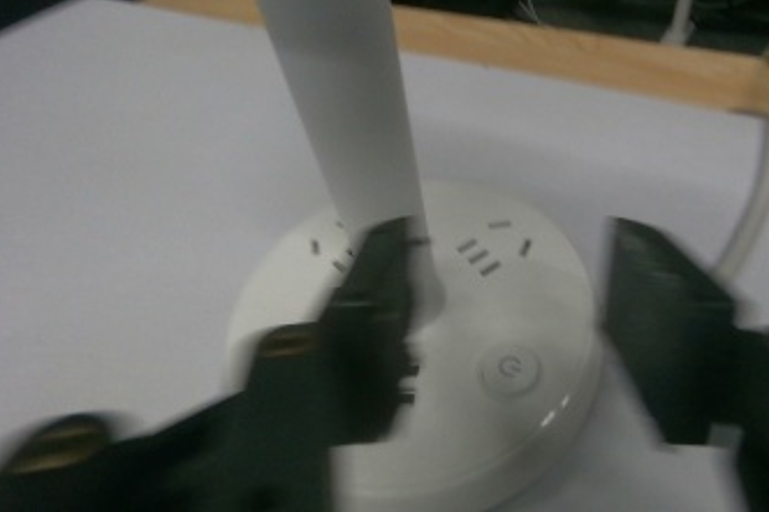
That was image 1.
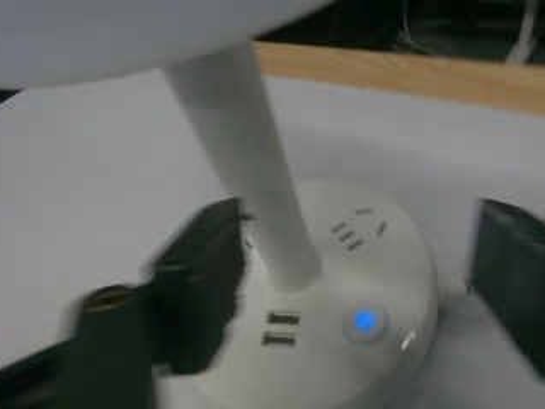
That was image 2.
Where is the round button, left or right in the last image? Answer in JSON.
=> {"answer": "right"}
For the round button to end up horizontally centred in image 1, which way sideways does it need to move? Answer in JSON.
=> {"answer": "left"}
